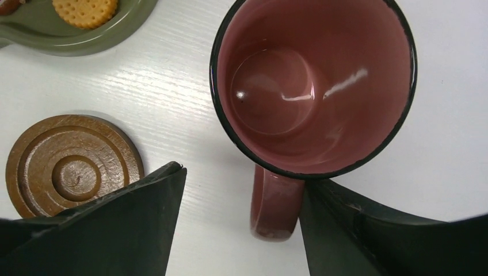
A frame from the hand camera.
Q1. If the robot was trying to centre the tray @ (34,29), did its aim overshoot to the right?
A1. yes

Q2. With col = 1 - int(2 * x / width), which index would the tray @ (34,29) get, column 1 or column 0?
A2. column 1

